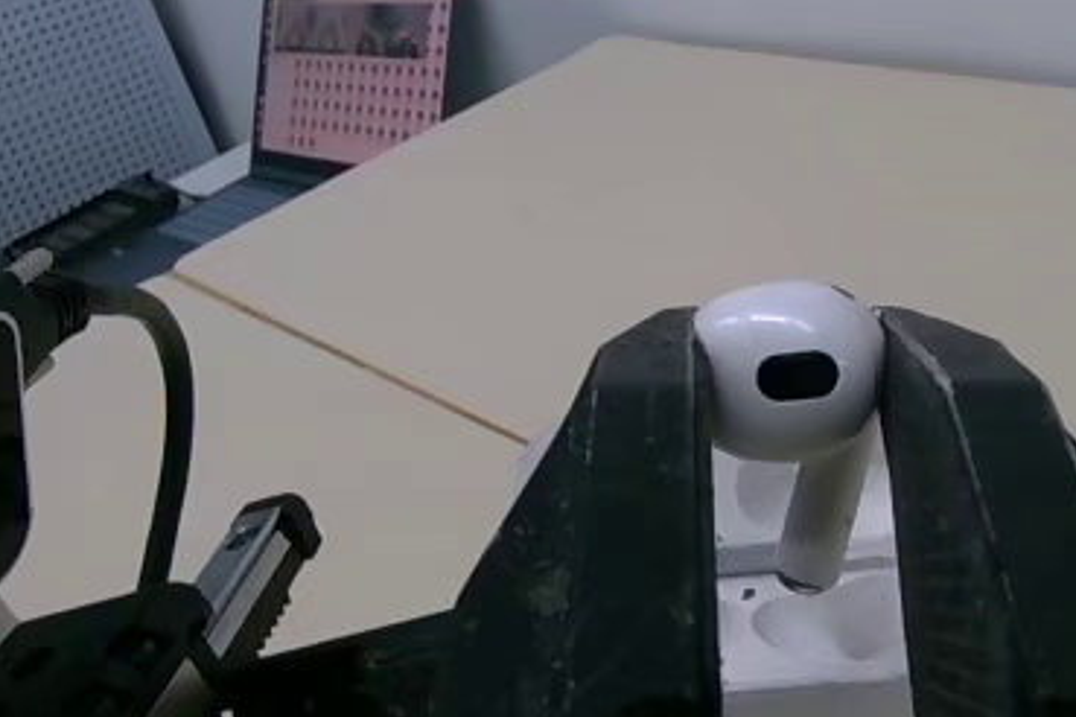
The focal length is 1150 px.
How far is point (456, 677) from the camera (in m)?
0.061
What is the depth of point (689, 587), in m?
0.063
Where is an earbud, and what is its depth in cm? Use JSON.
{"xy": [791, 345], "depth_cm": 9.3}
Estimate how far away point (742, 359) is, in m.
0.093
